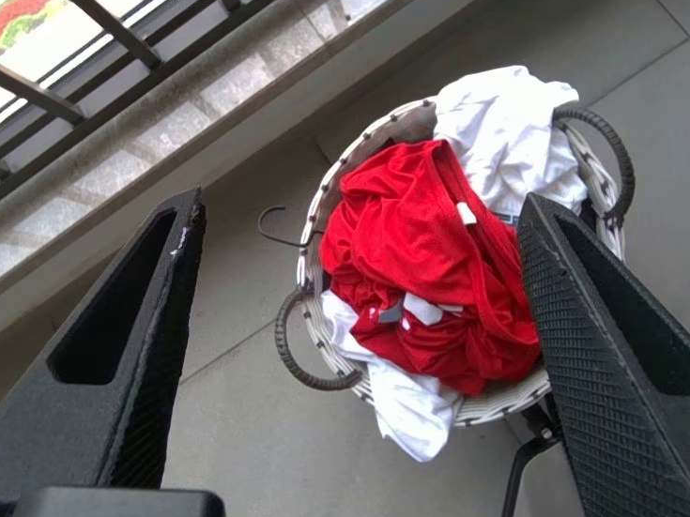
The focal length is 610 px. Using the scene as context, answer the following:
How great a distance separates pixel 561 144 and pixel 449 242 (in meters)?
0.183

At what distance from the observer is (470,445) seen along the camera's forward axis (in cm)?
106.8

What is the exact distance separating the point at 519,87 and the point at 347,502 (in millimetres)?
747

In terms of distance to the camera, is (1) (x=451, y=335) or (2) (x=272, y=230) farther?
(2) (x=272, y=230)

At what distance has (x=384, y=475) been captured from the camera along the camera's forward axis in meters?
1.076

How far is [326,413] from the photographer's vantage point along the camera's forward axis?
3.567 ft

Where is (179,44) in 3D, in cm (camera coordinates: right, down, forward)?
(-21.9, -28.4, 79.1)

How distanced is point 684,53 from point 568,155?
20.29 inches

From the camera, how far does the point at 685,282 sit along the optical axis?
1.028 meters

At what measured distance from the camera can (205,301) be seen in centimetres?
111.8

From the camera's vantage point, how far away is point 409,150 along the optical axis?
0.707 m

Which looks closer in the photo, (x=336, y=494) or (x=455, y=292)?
(x=455, y=292)

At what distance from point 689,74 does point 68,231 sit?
1.010m

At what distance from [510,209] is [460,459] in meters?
0.533

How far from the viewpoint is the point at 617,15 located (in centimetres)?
104.1

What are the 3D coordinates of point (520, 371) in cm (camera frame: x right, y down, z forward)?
(18.1, 11.5, 65.3)

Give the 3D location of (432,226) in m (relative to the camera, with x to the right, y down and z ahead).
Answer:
(0.088, -0.034, 0.630)

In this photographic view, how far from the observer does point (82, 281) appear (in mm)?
1099

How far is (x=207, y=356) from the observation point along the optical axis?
1.110 m

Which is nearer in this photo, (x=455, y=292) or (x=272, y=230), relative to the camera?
(x=455, y=292)

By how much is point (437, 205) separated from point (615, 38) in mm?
626
